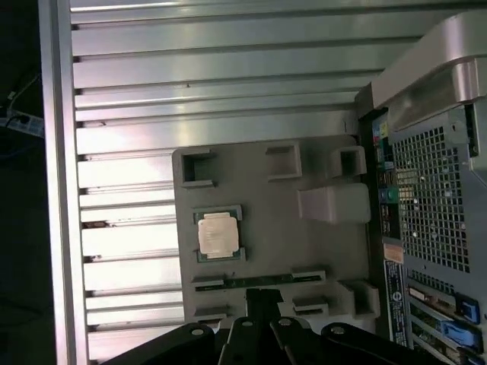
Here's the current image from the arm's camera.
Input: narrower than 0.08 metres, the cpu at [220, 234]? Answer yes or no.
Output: yes
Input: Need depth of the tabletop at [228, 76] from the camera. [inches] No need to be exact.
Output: 14
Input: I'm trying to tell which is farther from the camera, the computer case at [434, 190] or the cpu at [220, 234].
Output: cpu
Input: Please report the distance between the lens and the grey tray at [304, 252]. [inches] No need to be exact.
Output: 13
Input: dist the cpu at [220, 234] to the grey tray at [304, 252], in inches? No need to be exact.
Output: 4
